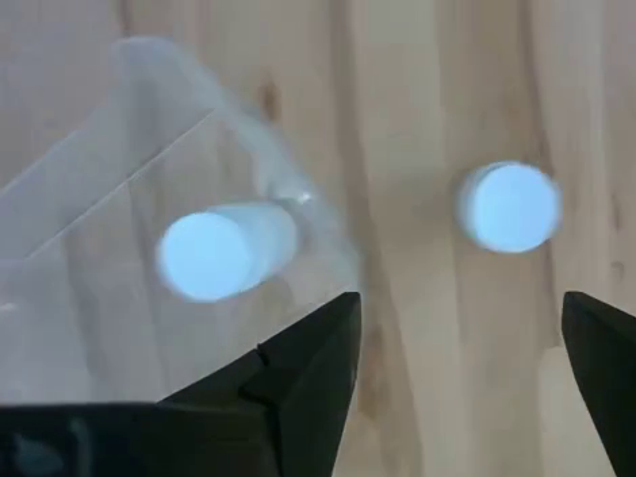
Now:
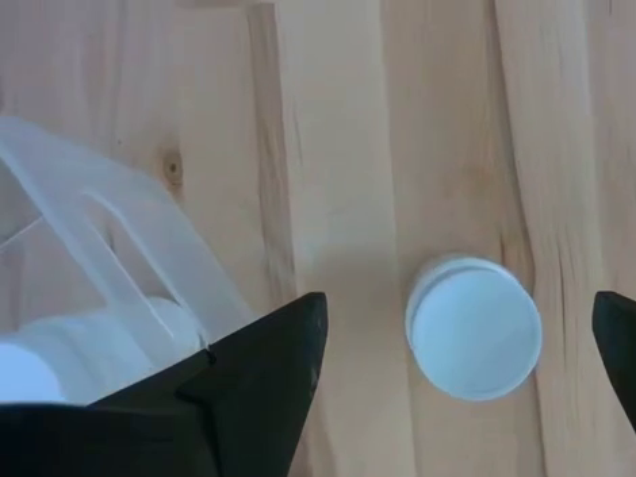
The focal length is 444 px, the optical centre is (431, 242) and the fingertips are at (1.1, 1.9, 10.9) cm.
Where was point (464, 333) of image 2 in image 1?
[504, 206]
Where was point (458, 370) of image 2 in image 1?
[500, 230]
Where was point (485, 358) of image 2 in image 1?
[518, 222]
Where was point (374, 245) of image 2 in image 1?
[427, 161]
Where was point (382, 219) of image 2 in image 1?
[433, 143]
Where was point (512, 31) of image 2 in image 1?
out of view
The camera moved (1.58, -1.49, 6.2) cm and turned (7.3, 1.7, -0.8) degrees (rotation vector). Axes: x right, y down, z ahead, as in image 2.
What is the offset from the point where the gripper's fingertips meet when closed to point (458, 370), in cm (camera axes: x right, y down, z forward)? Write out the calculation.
Match in image 1: (500, 230)
Lens distortion: small
Without the rotation = (500, 230) rotated by (-7.3, -1.7, 0.8) degrees = (487, 288)
Shift in y = 288 - 370 = -82 px
Pixels from centre = 288 - 242 = 46 px
Depth = (focal length * move down - pixels from centre * move ahead) / shift = (444 * (-1.49) - 46 * 6.2) / (-82) = (-661.56 - 285.2) / (-82) = -946.76 / (-82) = 11.5 cm
Right of the camera = (x - centre x) * depth / focal length = (458 - 431) * 11.5 / 444 = 0.7 cm
Down from the camera = (y - centre y) * depth / focal length = (370 - 242) * 11.5 / 444 = 3.3 cm
Offset = (right, down, depth) - fingertips = (0.7, 3.3, 11.5) - (1.1, 1.9, 10.9) = (-0.4, 1.4, 0.6) cm
Between the fingers? maybe
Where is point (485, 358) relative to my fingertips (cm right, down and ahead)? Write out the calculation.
Match in image 1: (518, 222)
Lens distortion: small
Without the rotation = (518, 222) rotated by (-7.3, -1.7, 0.8) degrees = (504, 280)
Shift in y = 280 - 358 = -78 px
Pixels from centre = 280 - 242 = 38 px
Depth = (focal length * move down - pixels from centre * move ahead) / shift = (444 * (-1.49) - 38 * 6.2) / (-78) = (-661.56 - 235.6) / (-78) = -897.16 / (-78) = 11.5 cm
Right of the camera = (x - centre x) * depth / focal length = (485 - 431) * 11.5 / 444 = 1.4 cm
Down from the camera = (y - centre y) * depth / focal length = (358 - 242) * 11.5 / 444 = 3.0 cm
Offset = (right, down, depth) - fingertips = (1.4, 3.0, 11.5) - (1.1, 1.9, 10.9) = (0.3, 1.1, 0.6) cm
Between the fingers? maybe
